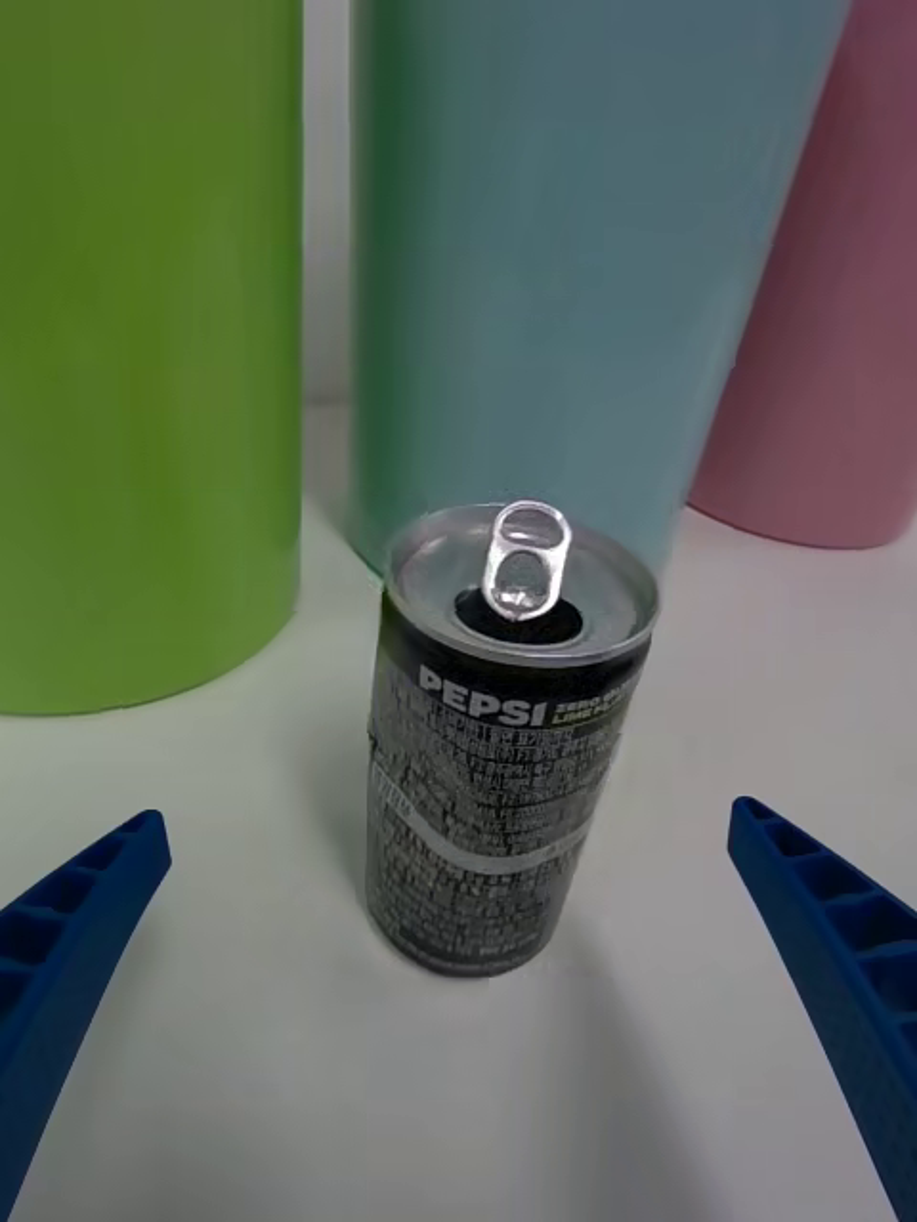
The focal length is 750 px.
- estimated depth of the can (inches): 5
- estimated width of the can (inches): 2
